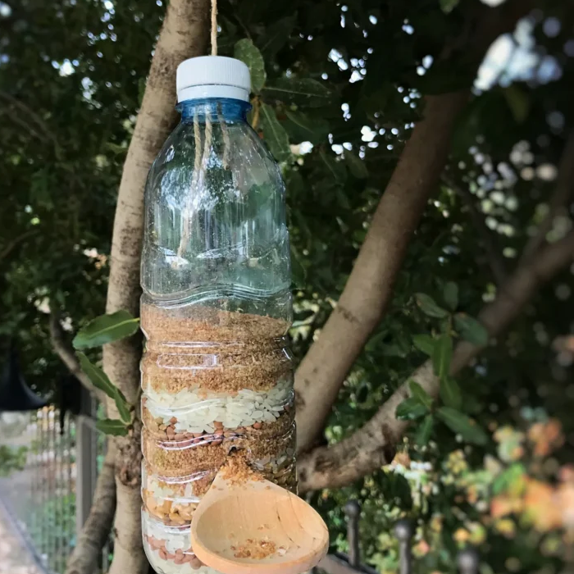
In this image, which is closer: the spot at column 392, row 55 or the wooden spoon scoop?
Answer:
the wooden spoon scoop
The spot at column 480, row 377 and the white bottle cap near column 212, row 79: which is further from the camera?
Answer:
the spot at column 480, row 377
Report the depth value at the spot at column 213, row 428. Roughly is fine.
Answer:
31cm
Using depth, how far is the white bottle cap near column 212, row 79 from the wooden spoon scoop near column 257, row 530? Roughly is fine.
Answer:
18cm
What is the distance between the camera and the spot at column 220, row 352? Roughly is fine.
Answer:
32cm
